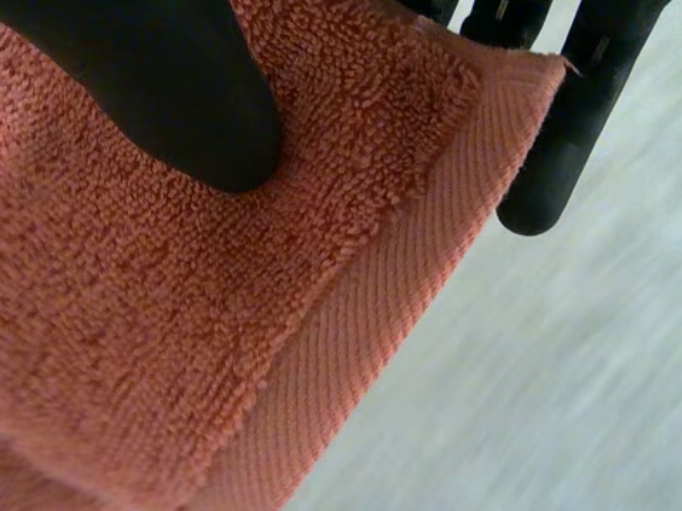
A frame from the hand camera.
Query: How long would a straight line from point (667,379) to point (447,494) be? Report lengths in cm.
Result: 27.6 centimeters
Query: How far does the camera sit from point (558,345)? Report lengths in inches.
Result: 23.6 inches
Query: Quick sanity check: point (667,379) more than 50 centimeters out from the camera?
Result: yes
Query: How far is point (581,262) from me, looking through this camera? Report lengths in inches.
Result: 23.8 inches
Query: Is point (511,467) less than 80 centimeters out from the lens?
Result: yes
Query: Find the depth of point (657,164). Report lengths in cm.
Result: 62.2 centimeters
